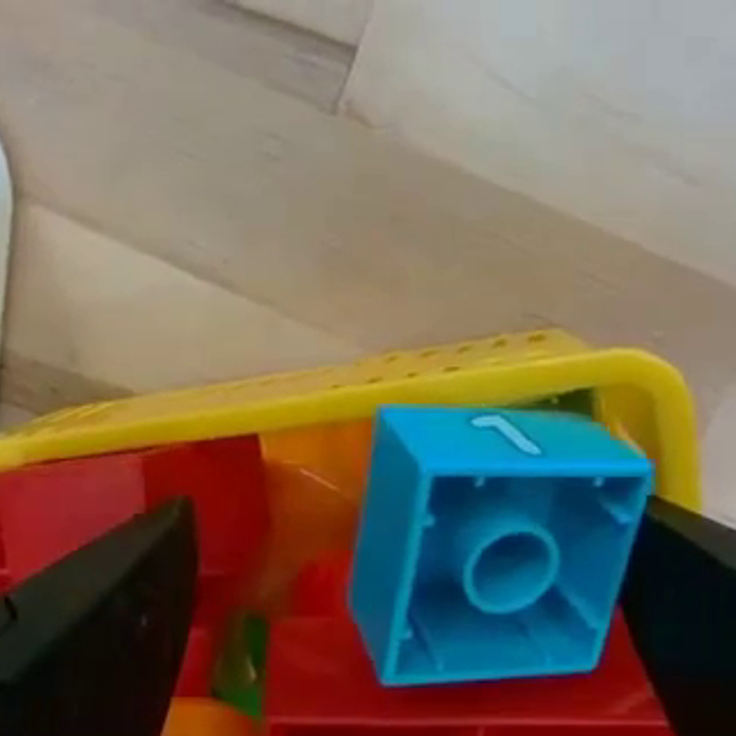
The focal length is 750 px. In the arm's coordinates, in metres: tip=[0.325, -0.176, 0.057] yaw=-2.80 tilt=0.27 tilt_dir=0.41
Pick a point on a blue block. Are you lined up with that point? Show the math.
Blue block: pixel (498, 544)
Where the gripper would land: (420, 535)
Error right in the picture ≈ 0.011 m
Error up in the picture ≈ 0.005 m
Picture right, in the arm's axes = (cos(yaw), sin(yaw)) = (cos(-2.80), sin(-2.80)) = (-0.942, -0.335)
Picture up, in the arm's axes = (-sin(yaw), cos(yaw)) = (0.335, -0.942)
Move = error right × picture right + error up × picture up = 0.011 × (-0.942, -0.335) + 0.005 × (0.335, -0.942) = (-0.009, -0.008) m
Goal = tip + move = (0.325, -0.176) + (-0.009, -0.008) = (0.316, -0.184) m
Distance to move = √((-0.009)² + (-0.008)²) = 0.012 m
Lined up (within 0.02 m)? 0.012 < 0.02, so yes
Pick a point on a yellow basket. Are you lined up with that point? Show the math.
Yellow basket: pixel (306, 402)
Where the gripper would land: (420, 535)
Error right in the picture ≈ -0.019 m
Error up in the picture ≈ 0.018 m
Picture right, in the arm's axes = (cos(yaw), sin(yaw)) = (cos(-2.80), sin(-2.80)) = (-0.942, -0.335)
Picture up, in the arm's axes = (-sin(yaw), cos(yaw)) = (0.335, -0.942)
Move = error right × picture right + error up × picture up = -0.019 × (-0.942, -0.335) + 0.018 × (0.335, -0.942) = (0.024, -0.011) m
Goal = tip + move = (0.325, -0.176) + (0.024, -0.011) = (0.349, -0.187) m
Distance to move = √(0.024² + (-0.011)²) = 0.026 m
Lined up (within 0.02 m)? 0.026 ≥ 0.02, so no
